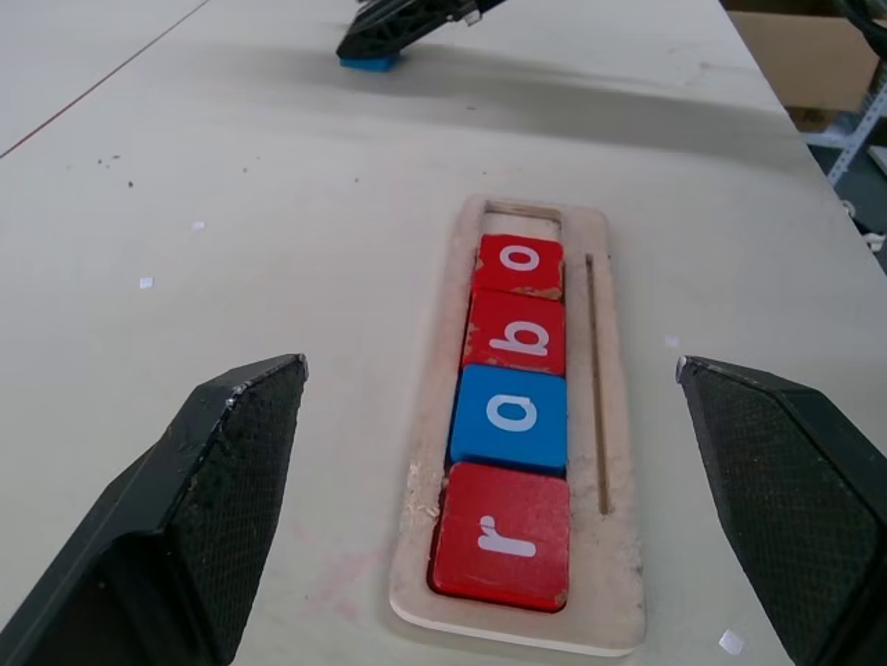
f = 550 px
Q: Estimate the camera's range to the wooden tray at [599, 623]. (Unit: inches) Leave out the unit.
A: 4.9
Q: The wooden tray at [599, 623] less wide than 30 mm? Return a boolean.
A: False
